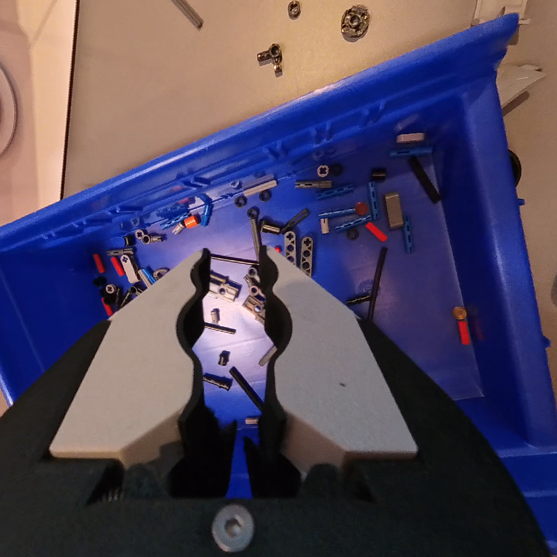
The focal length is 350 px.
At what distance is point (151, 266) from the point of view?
26.6cm

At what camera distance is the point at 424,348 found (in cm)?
25.4

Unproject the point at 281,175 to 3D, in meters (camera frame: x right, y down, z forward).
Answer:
(0.000, -0.068, 0.233)

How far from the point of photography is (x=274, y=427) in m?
0.071

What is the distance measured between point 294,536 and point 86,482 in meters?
0.035

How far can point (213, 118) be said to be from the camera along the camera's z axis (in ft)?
0.787

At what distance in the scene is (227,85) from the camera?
234 millimetres

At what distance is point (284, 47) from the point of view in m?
0.227

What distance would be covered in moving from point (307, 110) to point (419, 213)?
4.95 inches

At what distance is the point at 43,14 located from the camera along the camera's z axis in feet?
0.766

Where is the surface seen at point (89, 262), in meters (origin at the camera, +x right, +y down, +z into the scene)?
(-0.157, -0.013, 0.269)

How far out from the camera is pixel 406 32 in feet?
0.718

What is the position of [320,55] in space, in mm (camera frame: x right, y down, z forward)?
(24, -139, 226)

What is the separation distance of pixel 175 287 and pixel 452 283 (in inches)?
7.91

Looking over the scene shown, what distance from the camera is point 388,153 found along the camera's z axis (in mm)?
232
